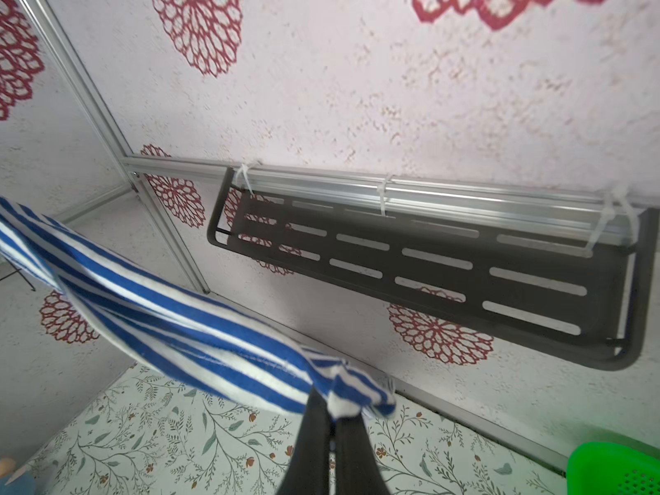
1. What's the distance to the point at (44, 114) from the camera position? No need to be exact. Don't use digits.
Twenty-two inches
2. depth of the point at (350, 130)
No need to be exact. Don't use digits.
Thirteen inches
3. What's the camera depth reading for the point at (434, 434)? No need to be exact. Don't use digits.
Twenty inches
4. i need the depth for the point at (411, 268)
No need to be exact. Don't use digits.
Twelve inches
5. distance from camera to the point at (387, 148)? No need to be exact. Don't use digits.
Thirteen inches
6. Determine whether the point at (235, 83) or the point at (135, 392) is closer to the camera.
The point at (235, 83)
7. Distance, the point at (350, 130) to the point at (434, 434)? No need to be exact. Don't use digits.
Twenty inches
